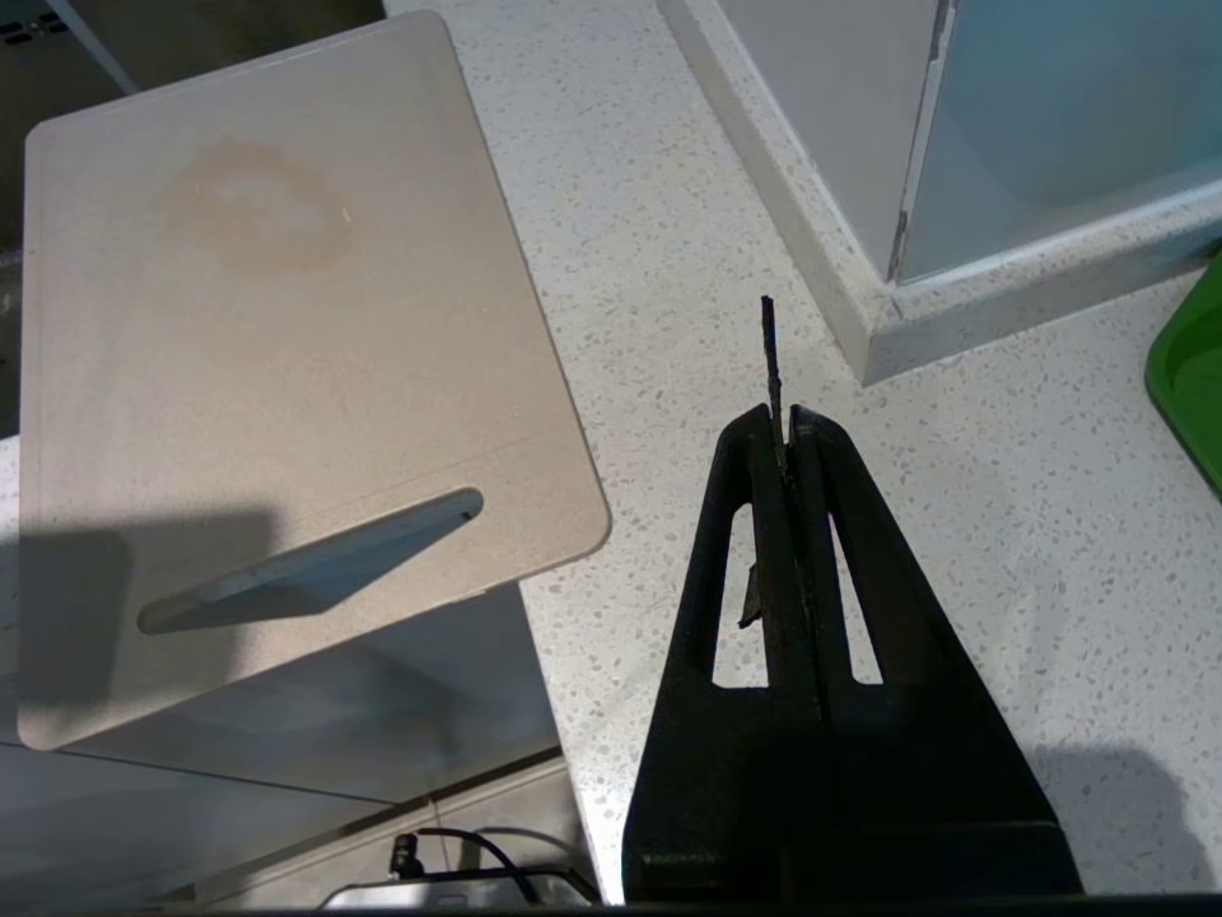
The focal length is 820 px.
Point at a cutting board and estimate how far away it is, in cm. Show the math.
Location: (304, 460)
Edges: (21, 444), (527, 274)
Span in the image = √((527 − 21)² + (444 − 274)²) = 534 px
True span ≈ 24.6 cm
Depth = focal length × true span / span in the image = 820 × 24.6 / 534 = 37.8 cm
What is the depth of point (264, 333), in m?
0.41
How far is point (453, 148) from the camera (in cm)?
46.0
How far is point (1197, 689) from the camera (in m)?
0.31
